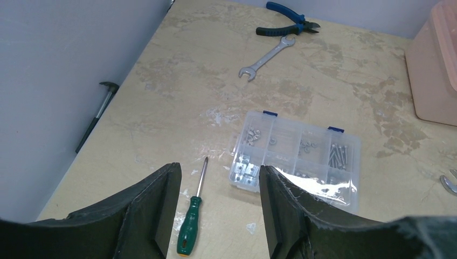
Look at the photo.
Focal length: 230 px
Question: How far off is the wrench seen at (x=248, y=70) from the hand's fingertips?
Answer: 39.0 centimetres

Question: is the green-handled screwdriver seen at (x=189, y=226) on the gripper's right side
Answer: Nope

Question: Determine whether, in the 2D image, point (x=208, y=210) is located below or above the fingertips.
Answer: Below

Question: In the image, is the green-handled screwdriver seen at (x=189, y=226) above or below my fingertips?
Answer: Below

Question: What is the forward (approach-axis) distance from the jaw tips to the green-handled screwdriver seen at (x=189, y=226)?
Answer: 4.5 centimetres

